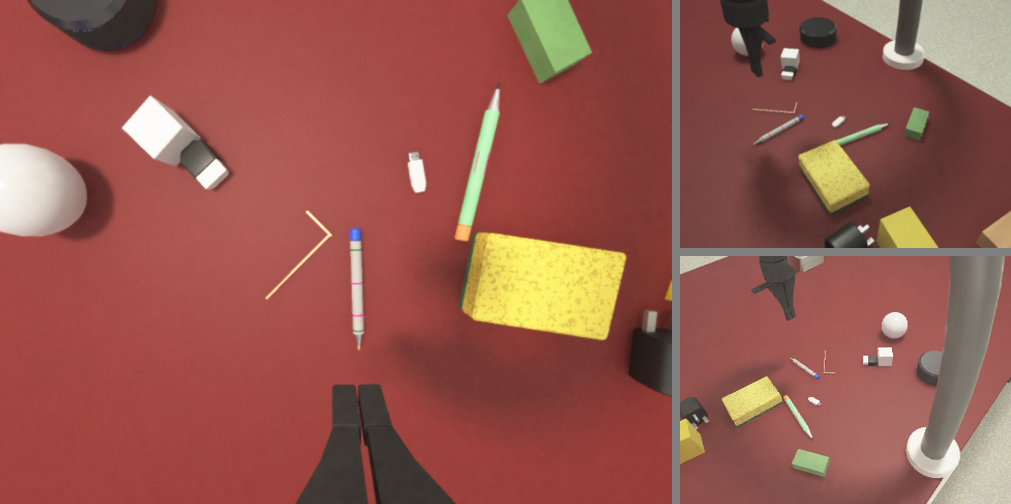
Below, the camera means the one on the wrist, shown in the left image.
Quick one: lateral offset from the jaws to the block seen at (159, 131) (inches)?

5.3in left

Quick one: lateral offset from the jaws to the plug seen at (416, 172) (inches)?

2.2in right

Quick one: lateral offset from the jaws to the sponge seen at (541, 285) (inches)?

5.7in right

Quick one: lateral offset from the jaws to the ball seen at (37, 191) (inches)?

8.2in left

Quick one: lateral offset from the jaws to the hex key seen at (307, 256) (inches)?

1.2in left

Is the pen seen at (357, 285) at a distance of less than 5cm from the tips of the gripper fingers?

No

